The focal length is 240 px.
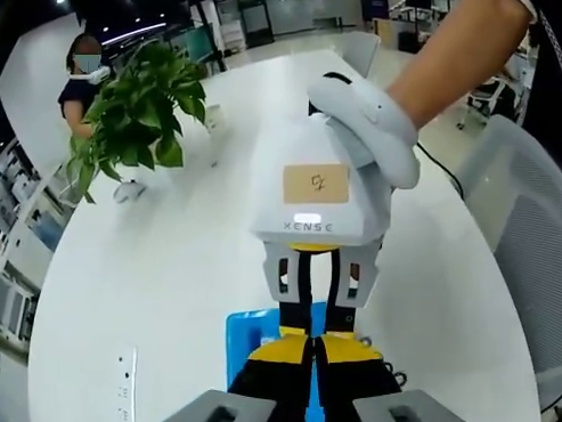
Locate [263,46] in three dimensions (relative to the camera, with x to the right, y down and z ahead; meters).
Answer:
(-0.561, -4.070, 4.952)

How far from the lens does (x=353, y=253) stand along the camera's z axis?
154 millimetres

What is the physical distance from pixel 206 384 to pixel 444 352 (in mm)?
298

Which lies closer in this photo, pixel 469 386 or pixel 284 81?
pixel 469 386

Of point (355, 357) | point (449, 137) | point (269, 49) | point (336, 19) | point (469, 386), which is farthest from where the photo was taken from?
point (336, 19)

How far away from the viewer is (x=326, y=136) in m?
0.10

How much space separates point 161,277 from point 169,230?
107 millimetres

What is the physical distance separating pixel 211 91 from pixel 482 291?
1.30 m

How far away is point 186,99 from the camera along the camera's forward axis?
430 millimetres

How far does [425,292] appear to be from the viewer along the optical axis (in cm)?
25.3

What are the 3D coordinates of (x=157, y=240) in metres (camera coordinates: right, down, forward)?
(-0.254, 0.055, 0.446)

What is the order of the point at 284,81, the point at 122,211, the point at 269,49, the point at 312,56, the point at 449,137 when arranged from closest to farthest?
1. the point at 122,211
2. the point at 284,81
3. the point at 312,56
4. the point at 449,137
5. the point at 269,49

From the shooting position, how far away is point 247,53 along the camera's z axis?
466.3cm

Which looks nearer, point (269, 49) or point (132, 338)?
point (132, 338)

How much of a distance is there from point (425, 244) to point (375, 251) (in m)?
0.21

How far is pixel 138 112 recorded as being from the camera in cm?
35.8

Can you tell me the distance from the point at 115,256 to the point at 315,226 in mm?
546

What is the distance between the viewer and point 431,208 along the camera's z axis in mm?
336

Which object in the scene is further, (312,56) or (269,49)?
(269,49)

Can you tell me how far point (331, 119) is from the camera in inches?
3.78

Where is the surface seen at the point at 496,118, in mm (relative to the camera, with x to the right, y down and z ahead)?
(338, -162, 250)

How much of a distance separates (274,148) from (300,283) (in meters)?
0.11

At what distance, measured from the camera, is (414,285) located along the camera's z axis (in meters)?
0.26
